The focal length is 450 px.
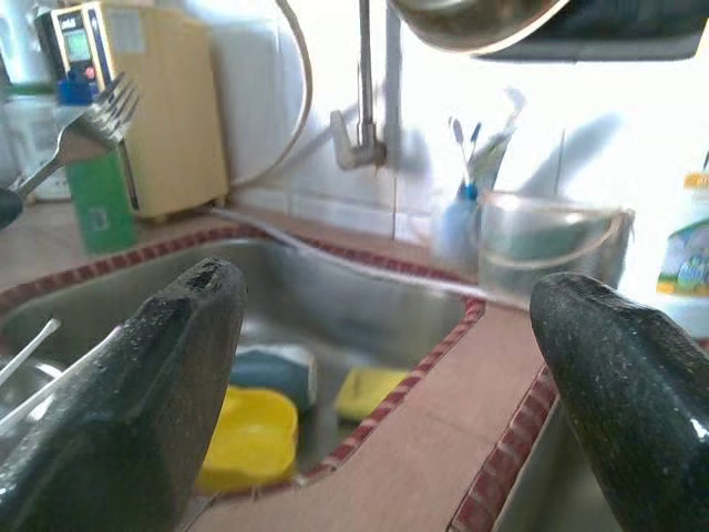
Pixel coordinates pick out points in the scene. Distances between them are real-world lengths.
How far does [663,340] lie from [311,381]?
44.2 cm

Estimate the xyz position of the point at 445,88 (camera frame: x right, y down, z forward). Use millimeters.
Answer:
(102, -188, 486)

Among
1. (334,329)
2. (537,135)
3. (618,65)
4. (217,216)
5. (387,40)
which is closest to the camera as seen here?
(618,65)

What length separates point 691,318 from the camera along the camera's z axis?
0.332 m

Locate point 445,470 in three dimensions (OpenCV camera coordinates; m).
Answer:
(0.050, 0.112, 0.235)

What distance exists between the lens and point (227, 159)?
2.397 feet

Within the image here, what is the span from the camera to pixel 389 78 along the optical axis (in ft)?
1.719

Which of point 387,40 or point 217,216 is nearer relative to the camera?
point 387,40

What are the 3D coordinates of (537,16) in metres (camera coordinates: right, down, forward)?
(0.151, -0.199, 0.361)

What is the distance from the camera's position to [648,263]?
13.00 inches

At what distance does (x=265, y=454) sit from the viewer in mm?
385

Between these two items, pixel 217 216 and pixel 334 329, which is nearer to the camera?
pixel 334 329

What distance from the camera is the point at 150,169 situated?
0.601 m

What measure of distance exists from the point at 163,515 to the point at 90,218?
55.4 centimetres

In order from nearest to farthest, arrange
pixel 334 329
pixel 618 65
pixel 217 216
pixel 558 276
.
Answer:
1. pixel 558 276
2. pixel 618 65
3. pixel 334 329
4. pixel 217 216

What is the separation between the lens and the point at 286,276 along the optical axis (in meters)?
0.598

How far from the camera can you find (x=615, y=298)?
7.9cm

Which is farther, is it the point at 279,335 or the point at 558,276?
the point at 279,335

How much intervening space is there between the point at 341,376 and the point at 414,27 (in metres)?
0.396

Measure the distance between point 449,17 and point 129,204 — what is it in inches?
17.06

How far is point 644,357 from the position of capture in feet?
0.211

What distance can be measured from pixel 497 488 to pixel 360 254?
0.340 metres

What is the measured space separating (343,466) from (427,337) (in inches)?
10.13
